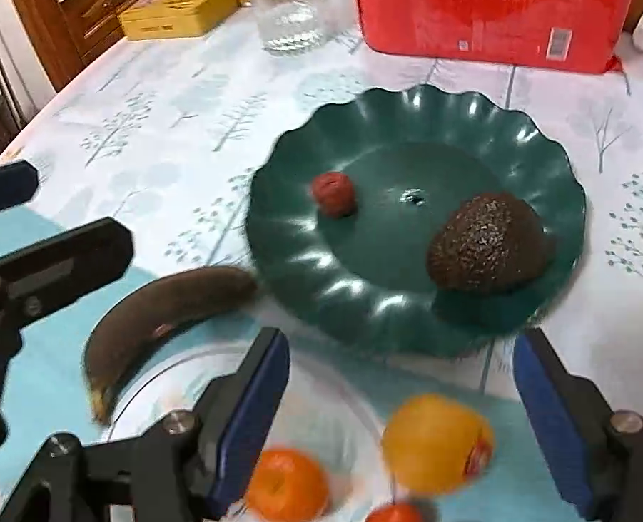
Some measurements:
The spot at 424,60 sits 42.2 cm from the camera.
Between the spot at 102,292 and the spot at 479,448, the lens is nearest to the spot at 479,448.
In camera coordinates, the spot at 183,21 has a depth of 54.0 cm.
